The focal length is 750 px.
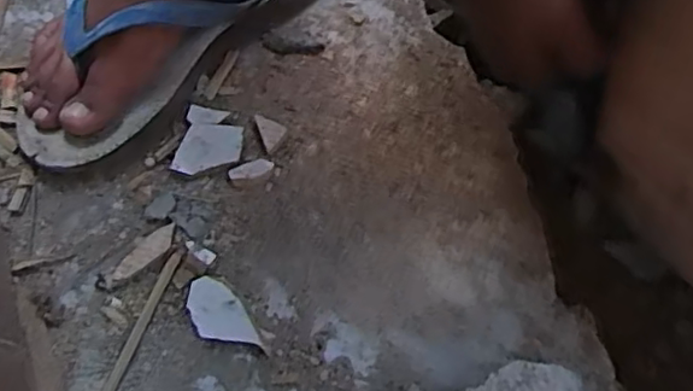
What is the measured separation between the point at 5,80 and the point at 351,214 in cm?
24.7

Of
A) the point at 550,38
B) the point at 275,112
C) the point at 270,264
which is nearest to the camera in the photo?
the point at 550,38

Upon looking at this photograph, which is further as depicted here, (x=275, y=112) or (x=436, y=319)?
(x=275, y=112)

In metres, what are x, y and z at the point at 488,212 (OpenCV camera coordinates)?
(0.084, 0.010, 0.454)

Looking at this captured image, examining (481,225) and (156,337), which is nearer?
(156,337)

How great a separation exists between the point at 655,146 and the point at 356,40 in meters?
0.209

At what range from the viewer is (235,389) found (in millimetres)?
397

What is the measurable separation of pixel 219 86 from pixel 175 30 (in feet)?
0.151

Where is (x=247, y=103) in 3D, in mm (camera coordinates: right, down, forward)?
(-65, -60, 488)

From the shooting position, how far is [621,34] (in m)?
0.399

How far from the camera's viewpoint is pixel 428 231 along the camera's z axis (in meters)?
0.447

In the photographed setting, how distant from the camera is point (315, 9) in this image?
53.5 centimetres

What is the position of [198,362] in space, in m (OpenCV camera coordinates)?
(-0.079, 0.089, 0.403)

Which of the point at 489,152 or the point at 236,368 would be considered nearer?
the point at 236,368

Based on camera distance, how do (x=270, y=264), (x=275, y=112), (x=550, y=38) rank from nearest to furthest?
(x=550, y=38) → (x=270, y=264) → (x=275, y=112)

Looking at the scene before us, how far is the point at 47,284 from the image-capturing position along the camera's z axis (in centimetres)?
42.1

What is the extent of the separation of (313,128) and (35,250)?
0.184 metres

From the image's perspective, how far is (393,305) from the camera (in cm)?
42.4

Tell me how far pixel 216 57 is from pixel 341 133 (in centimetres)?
10.1

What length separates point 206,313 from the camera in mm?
407

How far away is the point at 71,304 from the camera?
0.417 m

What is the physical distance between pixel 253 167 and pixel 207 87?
0.070m

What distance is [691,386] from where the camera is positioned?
454mm
